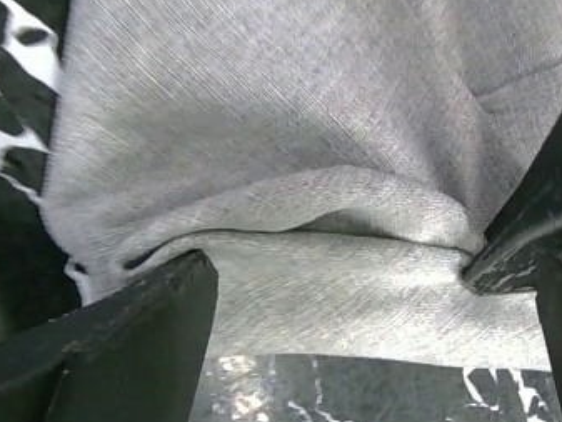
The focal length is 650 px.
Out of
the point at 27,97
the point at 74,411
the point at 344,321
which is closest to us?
the point at 74,411

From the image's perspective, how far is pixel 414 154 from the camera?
0.193 m

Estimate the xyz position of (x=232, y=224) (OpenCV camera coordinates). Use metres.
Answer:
(-0.012, 0.003, 0.170)

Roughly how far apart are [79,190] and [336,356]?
0.278 feet

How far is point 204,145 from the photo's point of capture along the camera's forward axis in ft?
0.588

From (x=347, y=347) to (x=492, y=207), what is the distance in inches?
2.64

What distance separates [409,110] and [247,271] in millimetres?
69

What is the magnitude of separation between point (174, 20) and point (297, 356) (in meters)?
0.102

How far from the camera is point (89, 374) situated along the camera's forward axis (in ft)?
0.294

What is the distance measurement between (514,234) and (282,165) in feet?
0.223

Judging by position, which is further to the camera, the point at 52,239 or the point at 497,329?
the point at 497,329

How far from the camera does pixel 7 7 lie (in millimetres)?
162

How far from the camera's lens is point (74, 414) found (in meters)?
0.086

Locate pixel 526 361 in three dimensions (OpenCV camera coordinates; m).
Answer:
(0.087, 0.054, 0.223)

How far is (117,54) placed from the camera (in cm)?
17.0

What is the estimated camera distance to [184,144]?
17.8 cm

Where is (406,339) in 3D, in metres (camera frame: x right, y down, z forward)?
(0.039, 0.039, 0.198)

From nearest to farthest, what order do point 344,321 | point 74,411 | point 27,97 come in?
point 74,411 → point 27,97 → point 344,321

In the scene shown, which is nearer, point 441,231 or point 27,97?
point 27,97

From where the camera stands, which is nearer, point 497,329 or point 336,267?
point 336,267

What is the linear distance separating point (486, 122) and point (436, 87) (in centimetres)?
2.4

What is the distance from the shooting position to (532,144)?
0.217 metres

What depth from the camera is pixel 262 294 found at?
179 millimetres
